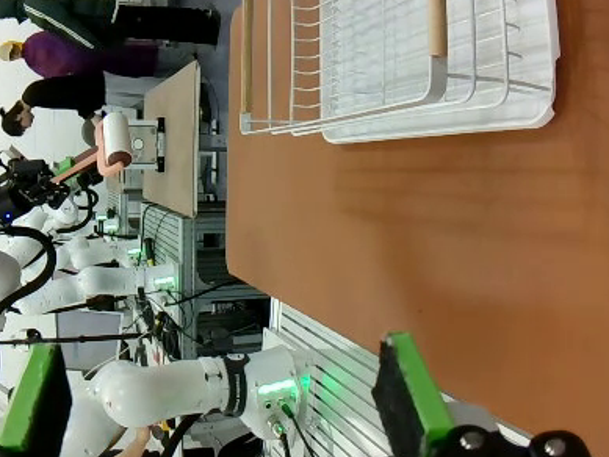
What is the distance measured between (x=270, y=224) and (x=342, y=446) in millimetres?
458

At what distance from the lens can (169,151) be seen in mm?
2401

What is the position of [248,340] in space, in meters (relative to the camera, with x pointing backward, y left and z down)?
(-2.670, 0.263, 0.537)

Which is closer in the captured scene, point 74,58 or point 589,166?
point 589,166

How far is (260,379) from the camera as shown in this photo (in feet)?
3.586

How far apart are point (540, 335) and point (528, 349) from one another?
2.3 centimetres

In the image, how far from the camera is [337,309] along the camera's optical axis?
34.20 inches

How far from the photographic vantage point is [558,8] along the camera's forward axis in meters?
0.451

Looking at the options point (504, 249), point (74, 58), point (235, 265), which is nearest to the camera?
point (504, 249)

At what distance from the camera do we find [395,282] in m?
0.725

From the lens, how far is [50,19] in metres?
2.723

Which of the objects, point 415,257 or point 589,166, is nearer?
point 589,166

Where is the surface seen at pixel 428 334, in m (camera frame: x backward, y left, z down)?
(-0.652, -0.147, 0.124)

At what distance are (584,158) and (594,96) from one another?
0.053 m

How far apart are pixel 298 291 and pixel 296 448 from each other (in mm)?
373

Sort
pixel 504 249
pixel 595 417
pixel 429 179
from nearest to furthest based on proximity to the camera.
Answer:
pixel 595 417 < pixel 504 249 < pixel 429 179

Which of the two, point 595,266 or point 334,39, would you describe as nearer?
point 595,266

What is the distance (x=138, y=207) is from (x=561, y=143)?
118.11 inches

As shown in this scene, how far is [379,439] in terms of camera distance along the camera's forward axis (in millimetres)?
891

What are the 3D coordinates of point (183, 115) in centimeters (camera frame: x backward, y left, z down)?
(-223.2, 48.4, -46.2)

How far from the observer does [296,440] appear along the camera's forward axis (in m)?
1.135

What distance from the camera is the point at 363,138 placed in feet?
2.464

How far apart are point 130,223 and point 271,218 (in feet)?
7.719
